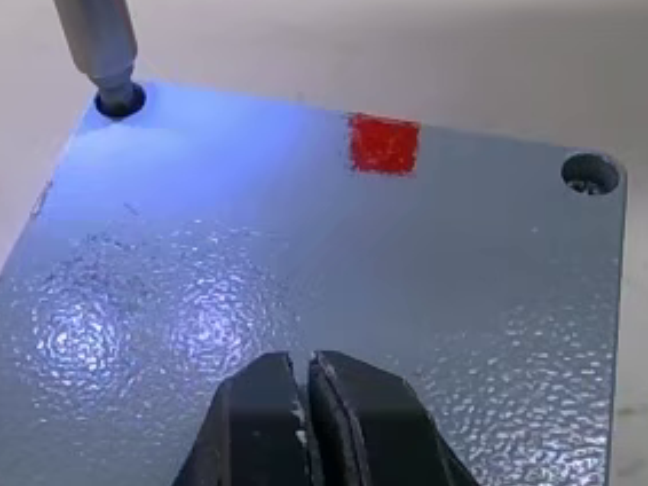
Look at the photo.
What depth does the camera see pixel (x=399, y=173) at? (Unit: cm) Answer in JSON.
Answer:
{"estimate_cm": 12.5}
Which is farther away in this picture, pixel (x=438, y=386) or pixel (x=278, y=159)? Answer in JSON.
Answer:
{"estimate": "pixel (x=278, y=159)"}
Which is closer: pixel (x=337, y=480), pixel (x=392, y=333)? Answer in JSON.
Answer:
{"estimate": "pixel (x=337, y=480)"}
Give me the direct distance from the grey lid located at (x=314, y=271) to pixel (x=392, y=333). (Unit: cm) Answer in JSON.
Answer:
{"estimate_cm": 1.3}
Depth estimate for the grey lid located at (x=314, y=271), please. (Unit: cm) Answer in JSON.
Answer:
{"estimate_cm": 11.5}
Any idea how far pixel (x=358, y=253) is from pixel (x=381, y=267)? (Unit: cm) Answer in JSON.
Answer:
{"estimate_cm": 0.4}
